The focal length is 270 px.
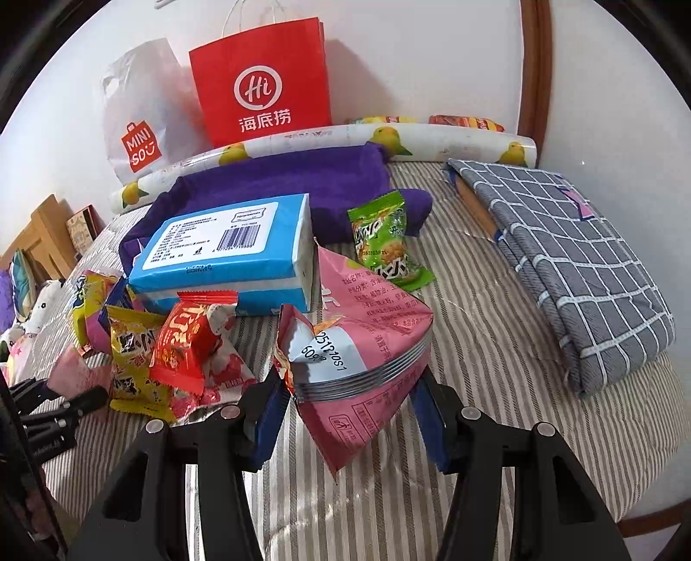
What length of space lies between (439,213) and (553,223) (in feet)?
0.453

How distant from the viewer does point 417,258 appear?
23.7 cm

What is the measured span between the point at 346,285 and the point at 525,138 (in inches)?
20.18

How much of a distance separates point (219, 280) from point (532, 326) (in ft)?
0.786

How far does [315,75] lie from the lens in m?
0.317

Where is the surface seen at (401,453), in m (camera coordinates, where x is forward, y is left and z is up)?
(0.129, -0.028, -0.090)

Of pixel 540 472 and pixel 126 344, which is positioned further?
pixel 126 344

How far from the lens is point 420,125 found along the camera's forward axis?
0.360 meters

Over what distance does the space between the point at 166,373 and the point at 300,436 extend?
0.093 metres

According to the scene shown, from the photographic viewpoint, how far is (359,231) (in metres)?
0.205

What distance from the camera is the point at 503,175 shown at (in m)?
0.298

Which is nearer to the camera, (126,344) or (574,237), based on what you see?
(126,344)

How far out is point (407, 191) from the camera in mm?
231

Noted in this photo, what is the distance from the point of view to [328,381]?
3.32 inches

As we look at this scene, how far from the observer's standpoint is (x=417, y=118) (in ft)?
1.566

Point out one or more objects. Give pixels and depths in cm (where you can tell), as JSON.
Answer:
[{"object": "white shop bag", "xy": [138, 125]}, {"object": "red paper bag", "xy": [259, 86], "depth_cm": 31.8}, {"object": "green packet", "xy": [385, 242], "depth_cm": 18.0}, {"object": "pink snack bag", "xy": [367, 345], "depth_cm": 8.6}, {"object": "folded grey checked cloth", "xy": [575, 259], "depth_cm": 18.5}, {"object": "purple cloth", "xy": [281, 181], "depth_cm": 36.1}]

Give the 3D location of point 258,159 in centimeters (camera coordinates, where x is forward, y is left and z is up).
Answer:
(36.8, 14.7, 21.3)

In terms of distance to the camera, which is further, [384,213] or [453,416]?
[384,213]
